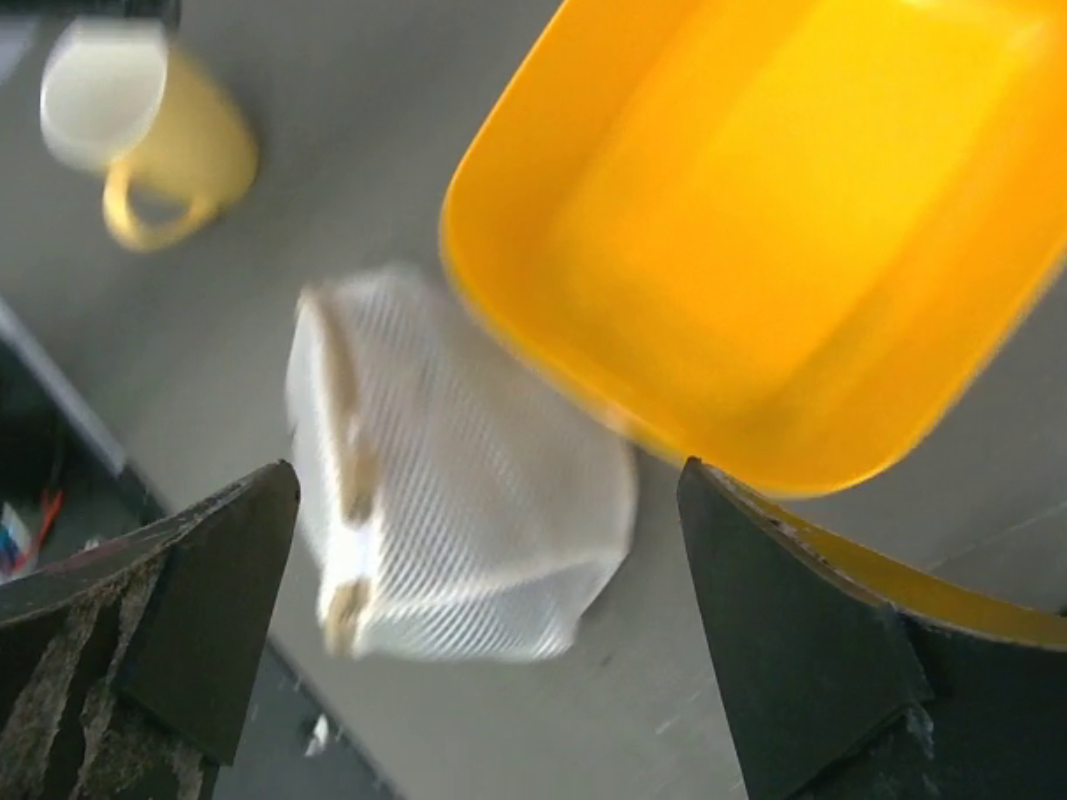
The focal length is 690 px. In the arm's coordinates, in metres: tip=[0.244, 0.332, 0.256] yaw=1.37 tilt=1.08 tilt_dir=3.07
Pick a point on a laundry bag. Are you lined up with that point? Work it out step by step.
Laundry bag: pixel (459, 484)
Going straight down, the gripper lands at: (579, 502)
Gap right in the picture ≈ -0.043 m
Gap up in the picture ≈ 0.006 m
Picture right, in the arm's axes = (cos(yaw), sin(yaw)) = (cos(1.37), sin(1.37)) = (0.199, 0.980)
Picture up, in the arm's axes = (-sin(yaw), cos(yaw)) = (-0.980, 0.199)
Move = gap right × picture right + gap up × picture up = -0.043 × (0.199, 0.980) + 0.006 × (-0.980, 0.199) = (-0.014, -0.041) m
New position = tip + move = (0.244, 0.332) + (-0.014, -0.041) = (0.230, 0.291) m
Distance to move = √((-0.014)² + (-0.041)²) = 0.043 m
Lined up (within 0.02 m)? 0.043 ≥ 0.02, so no
